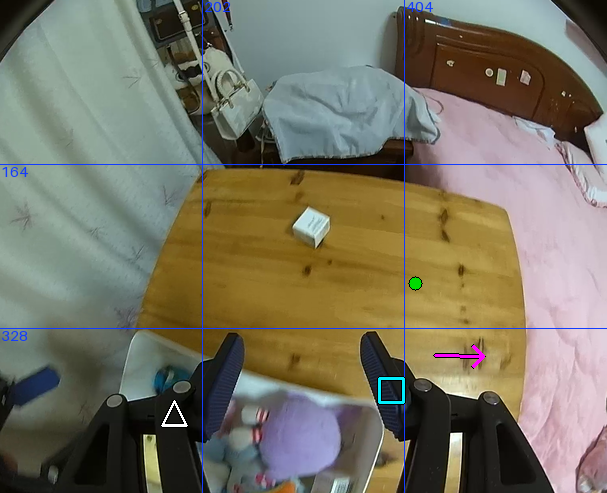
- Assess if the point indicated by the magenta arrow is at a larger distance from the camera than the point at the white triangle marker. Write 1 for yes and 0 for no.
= 1
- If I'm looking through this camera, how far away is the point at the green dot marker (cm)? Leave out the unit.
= 33.8
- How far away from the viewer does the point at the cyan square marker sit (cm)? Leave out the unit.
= 7.4
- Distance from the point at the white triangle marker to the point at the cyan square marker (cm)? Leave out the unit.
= 7.6
